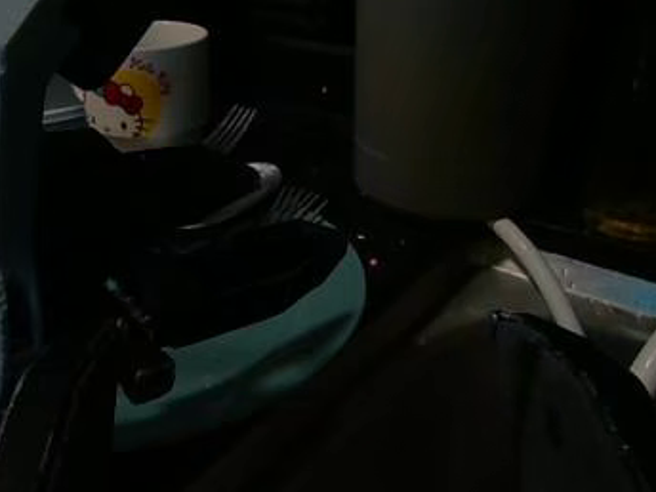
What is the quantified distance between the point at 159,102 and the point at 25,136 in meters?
0.337

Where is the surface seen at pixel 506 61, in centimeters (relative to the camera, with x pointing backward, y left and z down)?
(-40.1, -9.1, -9.5)

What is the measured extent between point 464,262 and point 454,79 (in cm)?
10.2

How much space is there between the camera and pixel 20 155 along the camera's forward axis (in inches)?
5.80

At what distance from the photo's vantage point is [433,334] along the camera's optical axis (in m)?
0.403

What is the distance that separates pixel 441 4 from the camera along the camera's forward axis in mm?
391

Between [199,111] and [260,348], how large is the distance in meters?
0.255

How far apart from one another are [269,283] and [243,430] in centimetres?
11.8

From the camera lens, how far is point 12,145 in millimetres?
145

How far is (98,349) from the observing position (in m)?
0.090

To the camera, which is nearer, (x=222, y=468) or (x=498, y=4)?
(x=222, y=468)

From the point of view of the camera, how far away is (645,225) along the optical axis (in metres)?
0.431

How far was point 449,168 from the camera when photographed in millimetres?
428

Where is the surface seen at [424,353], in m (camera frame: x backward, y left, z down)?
(-0.395, -0.048, 0.053)

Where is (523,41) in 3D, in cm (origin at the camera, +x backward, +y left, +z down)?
(-39.8, -9.9, -10.5)

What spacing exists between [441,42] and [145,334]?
27.4 centimetres

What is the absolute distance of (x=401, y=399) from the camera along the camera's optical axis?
378 millimetres

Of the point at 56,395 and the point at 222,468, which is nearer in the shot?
the point at 56,395

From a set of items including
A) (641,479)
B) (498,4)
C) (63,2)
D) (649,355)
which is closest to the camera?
(641,479)

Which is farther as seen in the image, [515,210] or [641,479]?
[515,210]

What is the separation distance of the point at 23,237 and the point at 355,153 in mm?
327

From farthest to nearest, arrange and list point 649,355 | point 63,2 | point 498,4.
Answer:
point 498,4 > point 649,355 > point 63,2

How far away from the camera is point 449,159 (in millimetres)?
426
